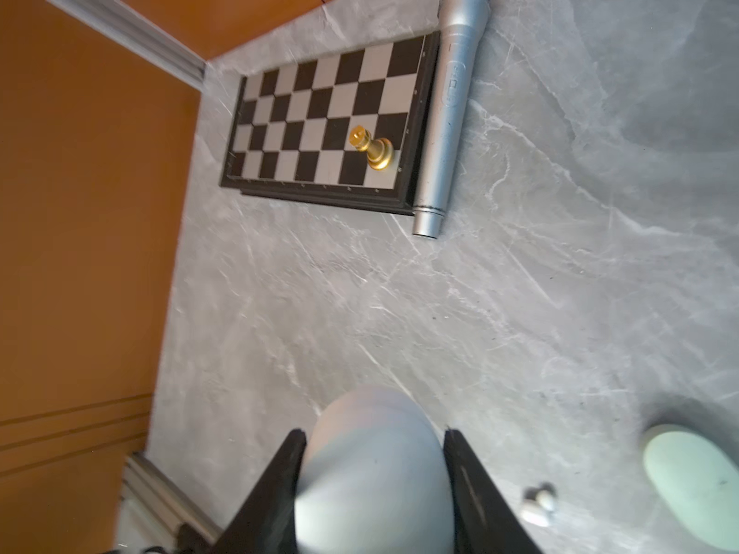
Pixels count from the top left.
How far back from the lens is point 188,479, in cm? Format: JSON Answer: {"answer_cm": 50.4}
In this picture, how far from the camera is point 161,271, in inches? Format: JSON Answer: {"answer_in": 24.4}
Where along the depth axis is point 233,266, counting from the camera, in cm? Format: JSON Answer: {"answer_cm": 49.0}
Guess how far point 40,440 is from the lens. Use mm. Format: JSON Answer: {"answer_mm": 518}
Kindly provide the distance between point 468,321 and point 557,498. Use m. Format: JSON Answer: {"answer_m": 0.138}
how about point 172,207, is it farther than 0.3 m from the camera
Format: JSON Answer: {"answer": true}
